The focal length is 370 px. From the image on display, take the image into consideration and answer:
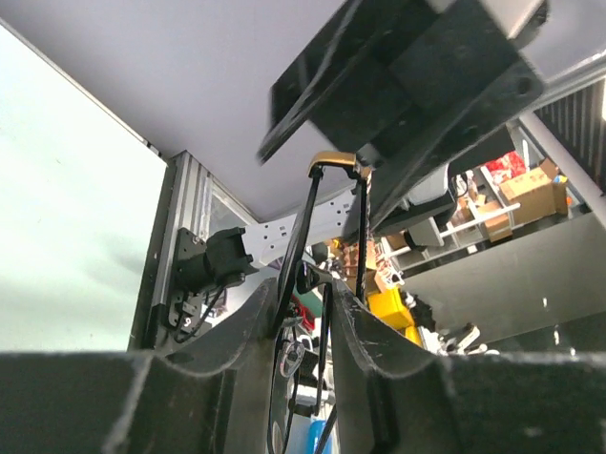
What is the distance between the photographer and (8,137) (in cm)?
48.0

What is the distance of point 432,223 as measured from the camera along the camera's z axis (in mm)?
1103

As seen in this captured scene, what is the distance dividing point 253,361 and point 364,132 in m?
0.166

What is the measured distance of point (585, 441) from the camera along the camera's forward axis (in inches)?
1.13

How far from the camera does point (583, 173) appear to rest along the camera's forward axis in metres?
3.901

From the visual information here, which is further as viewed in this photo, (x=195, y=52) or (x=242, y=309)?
(x=195, y=52)

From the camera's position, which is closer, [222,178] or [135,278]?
[135,278]

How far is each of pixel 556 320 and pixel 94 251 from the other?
4956 millimetres

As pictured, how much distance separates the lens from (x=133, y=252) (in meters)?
0.585

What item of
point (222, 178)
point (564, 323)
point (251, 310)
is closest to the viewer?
point (251, 310)

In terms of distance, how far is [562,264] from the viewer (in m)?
4.017

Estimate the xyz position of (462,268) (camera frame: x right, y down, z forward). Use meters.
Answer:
(1.854, 0.484, 4.301)

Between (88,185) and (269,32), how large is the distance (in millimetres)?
395

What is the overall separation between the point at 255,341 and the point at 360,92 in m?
0.162

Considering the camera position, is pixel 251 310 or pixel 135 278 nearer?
pixel 251 310

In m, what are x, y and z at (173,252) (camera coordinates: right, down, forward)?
(-0.229, 0.045, 0.657)

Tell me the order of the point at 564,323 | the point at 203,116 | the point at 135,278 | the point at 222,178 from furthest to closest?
the point at 564,323, the point at 222,178, the point at 203,116, the point at 135,278

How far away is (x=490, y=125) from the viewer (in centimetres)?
18.4

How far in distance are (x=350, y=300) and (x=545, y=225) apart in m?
4.670

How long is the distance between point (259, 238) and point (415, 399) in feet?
1.801

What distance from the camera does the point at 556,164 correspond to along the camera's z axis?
4009 millimetres

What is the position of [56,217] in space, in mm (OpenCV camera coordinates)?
(-327, -12, 493)

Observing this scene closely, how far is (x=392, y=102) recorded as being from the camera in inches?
8.09
